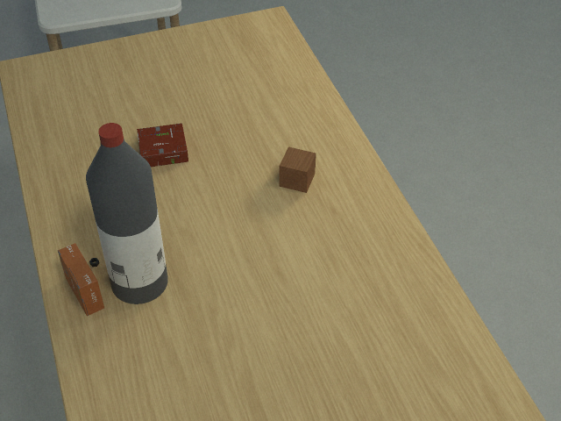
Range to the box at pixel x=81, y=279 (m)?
Around 1.20 m.
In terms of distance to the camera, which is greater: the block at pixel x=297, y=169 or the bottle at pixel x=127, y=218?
The block.
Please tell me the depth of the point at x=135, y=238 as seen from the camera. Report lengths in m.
Around 1.15 m.
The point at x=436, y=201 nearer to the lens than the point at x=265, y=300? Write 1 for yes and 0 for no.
0
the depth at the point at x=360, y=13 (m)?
Around 3.34 m.
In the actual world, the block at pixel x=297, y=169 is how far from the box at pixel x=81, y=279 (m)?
Around 0.40 m.
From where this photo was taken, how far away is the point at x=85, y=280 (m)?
Around 1.20 m.
